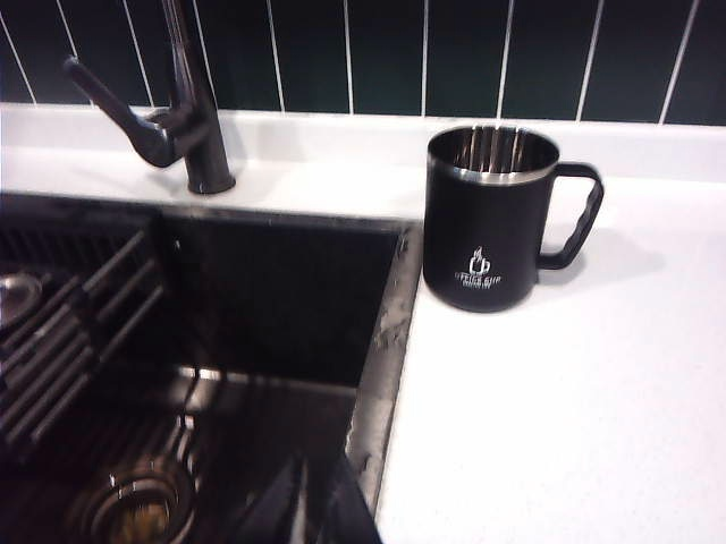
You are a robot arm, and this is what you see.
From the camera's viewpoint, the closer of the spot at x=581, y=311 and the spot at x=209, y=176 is the spot at x=581, y=311.
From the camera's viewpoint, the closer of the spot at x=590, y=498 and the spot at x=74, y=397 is the spot at x=590, y=498.
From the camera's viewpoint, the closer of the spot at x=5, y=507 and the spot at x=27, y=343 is the spot at x=27, y=343.
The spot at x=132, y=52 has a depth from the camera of 55.5cm.
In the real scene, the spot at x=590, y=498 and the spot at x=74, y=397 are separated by 37.3cm, point to point.
